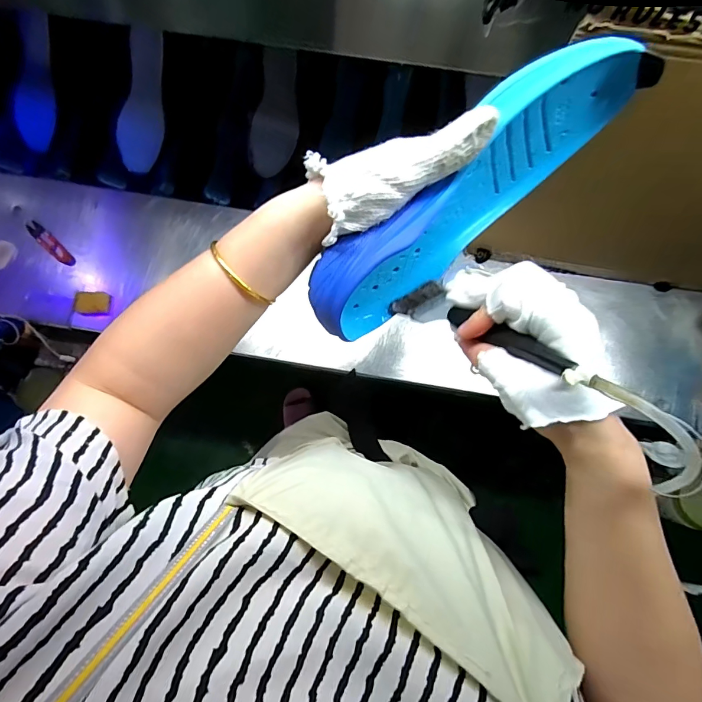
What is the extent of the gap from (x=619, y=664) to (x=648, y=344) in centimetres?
56.5

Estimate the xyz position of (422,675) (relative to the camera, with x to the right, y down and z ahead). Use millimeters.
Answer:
(33, 152, 197)

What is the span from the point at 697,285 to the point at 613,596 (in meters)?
0.597

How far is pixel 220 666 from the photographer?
0.592 feet

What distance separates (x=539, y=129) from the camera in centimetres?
29.3

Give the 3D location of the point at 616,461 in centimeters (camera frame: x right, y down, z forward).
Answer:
(15.5, 6.5, 24.6)

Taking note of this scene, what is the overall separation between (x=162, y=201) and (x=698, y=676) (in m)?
0.838

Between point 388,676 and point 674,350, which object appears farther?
point 674,350

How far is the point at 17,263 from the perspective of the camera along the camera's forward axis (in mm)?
694

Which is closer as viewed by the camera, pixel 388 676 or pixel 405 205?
pixel 388 676

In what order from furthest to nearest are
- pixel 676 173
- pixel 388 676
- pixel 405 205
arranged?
pixel 676 173 > pixel 405 205 > pixel 388 676

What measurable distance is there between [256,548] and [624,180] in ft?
2.158

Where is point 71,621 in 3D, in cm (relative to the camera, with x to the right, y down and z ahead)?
(-11.3, 10.9, 17.0)

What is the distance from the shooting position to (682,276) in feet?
2.103

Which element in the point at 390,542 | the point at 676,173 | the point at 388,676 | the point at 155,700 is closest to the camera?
the point at 155,700

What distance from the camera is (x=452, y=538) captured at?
264 mm

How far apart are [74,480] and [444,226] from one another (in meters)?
0.292

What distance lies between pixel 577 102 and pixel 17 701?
41.6cm

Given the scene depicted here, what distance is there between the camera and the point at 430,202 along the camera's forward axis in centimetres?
27.9

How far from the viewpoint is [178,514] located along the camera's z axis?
232 millimetres

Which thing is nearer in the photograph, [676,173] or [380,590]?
[380,590]

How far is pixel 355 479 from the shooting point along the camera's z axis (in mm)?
266

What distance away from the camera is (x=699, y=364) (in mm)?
659
